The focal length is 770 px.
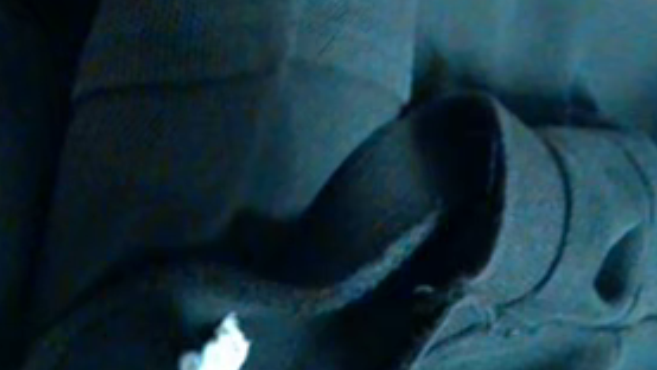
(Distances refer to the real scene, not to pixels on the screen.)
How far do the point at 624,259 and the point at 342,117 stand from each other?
103mm

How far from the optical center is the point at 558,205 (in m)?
0.177

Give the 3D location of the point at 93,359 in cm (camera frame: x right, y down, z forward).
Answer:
(-3.2, 2.4, 10.4)

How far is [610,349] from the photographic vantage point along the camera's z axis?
0.719 feet

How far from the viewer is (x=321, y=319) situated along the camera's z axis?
147 mm

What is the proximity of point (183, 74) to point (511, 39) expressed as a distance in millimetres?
131

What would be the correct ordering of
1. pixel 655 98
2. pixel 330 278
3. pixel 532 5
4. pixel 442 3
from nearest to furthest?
pixel 330 278
pixel 442 3
pixel 532 5
pixel 655 98

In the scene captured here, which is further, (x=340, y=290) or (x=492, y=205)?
(x=492, y=205)

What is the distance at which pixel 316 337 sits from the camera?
14.8 cm

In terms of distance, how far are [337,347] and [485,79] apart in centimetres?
9.8

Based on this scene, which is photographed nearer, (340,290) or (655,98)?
(340,290)

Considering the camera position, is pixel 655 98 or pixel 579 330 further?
pixel 655 98

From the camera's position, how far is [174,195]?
0.115 meters

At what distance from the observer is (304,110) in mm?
134

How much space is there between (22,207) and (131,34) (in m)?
0.032

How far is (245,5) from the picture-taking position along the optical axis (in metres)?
0.117

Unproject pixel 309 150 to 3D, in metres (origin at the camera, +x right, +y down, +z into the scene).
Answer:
(-0.004, -0.006, 0.136)

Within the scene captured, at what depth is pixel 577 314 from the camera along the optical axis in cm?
19.8

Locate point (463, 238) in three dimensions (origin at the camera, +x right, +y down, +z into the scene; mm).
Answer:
(26, 10, 159)

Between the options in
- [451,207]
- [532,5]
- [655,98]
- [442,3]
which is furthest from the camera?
[655,98]

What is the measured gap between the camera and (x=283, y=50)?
0.400 ft

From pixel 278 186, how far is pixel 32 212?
41 mm
